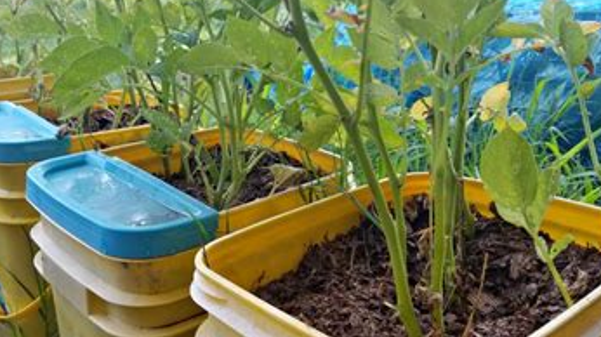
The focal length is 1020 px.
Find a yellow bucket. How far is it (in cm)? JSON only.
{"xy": [250, 207], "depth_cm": 106.4}
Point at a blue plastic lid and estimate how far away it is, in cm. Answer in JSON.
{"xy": [118, 207], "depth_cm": 106.4}
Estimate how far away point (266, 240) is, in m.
0.97
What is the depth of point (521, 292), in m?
0.92
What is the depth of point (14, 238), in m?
1.33
